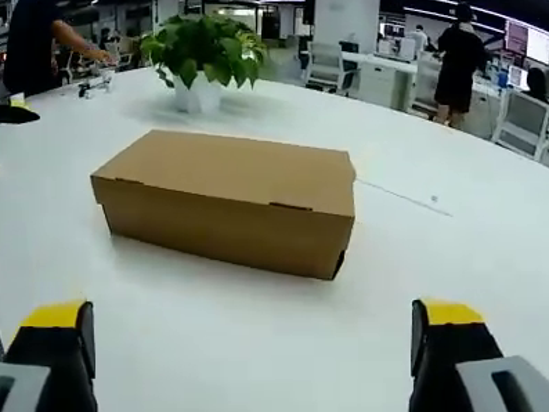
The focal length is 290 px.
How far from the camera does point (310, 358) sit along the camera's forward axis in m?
0.23

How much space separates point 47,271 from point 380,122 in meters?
0.88

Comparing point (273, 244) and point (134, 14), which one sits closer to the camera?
point (273, 244)

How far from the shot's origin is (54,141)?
0.60 meters

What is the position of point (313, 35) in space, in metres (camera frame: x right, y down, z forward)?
(0.812, -3.281, 4.923)

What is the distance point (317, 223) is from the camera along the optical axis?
0.27 metres

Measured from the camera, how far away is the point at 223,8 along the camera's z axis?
519.1 cm

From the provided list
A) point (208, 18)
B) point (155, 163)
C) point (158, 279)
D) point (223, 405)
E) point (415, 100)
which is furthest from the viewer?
point (415, 100)

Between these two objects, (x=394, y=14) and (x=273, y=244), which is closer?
(x=273, y=244)

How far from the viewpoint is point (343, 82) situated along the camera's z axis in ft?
10.30

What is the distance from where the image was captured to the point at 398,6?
4660 mm

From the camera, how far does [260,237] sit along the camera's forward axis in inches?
11.59

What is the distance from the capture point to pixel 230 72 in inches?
28.32

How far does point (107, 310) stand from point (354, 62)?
360.2 cm

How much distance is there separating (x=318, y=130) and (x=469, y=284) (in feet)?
1.72

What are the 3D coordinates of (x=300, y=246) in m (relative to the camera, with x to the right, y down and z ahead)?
(0.027, 0.041, 0.292)

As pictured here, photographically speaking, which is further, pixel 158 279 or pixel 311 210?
pixel 158 279

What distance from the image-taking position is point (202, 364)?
220 millimetres

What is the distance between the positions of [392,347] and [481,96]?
114.79 inches

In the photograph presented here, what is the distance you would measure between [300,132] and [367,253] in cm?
42.1

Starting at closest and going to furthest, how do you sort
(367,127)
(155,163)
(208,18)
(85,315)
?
1. (85,315)
2. (155,163)
3. (208,18)
4. (367,127)

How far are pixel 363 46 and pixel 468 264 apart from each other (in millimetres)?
5600

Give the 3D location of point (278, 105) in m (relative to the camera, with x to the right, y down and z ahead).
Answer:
(0.016, -0.318, 0.888)
